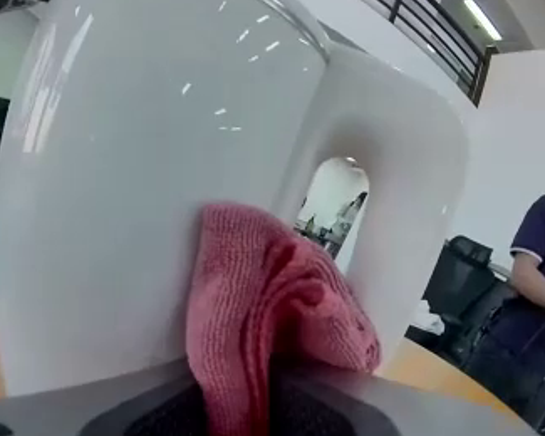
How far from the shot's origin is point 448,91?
253.6 centimetres

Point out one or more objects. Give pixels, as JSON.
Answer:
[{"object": "cloth", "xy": [269, 311]}]

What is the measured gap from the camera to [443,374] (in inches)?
16.45

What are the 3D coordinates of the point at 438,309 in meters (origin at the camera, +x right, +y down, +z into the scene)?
(1.323, 0.699, 1.776)

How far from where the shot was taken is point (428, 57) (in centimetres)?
234.5

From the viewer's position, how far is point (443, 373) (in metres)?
0.425

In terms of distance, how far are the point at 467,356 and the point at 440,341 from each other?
12.24 inches

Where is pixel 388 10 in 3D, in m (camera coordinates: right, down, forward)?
(1.295, -2.233, 2.255)

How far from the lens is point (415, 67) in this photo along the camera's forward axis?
7.688 ft

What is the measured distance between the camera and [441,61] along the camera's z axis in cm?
267.9

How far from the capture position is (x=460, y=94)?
2.592 m

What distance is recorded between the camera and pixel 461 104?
2641 millimetres
